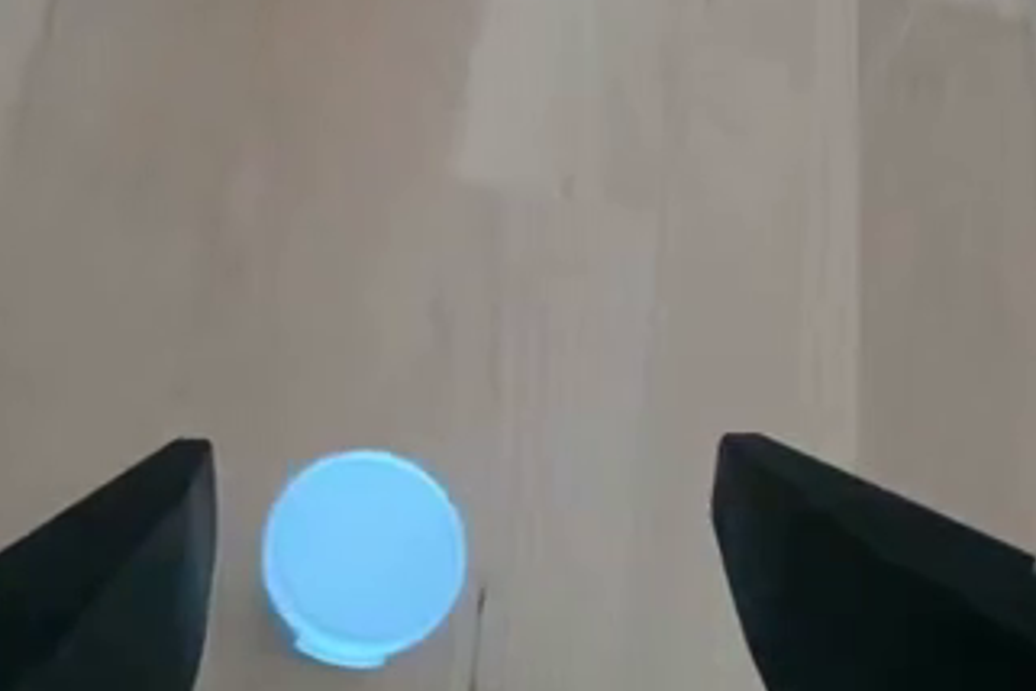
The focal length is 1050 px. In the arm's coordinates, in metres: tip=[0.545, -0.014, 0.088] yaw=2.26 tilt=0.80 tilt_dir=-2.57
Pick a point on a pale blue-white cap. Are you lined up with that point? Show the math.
Pale blue-white cap: pixel (366, 553)
Going straight down, the gripper lands at: (438, 545)
Offset right in the image: about -0.010 m
Offset up in the image: about -0.001 m
Image right, in the arm's axes = (cos(yaw), sin(yaw)) = (cos(2.26), sin(2.26)) = (-0.636, 0.772)
Image up, in the arm's axes = (-sin(yaw), cos(yaw)) = (-0.772, -0.636)
Move = offset right * image right + offset up * image up = -0.010 * (-0.636, 0.772) + (-0.001) * (-0.772, -0.636) = (0.007, -0.007) m
New position = tip + move = (0.545, -0.014) + (0.007, -0.007) = (0.552, -0.021) m
Distance to move = sqrt(0.007^2 + (-0.007)^2) = 0.010 m
Lined up (within 0.02 m)? 0.010 < 0.02, so yes
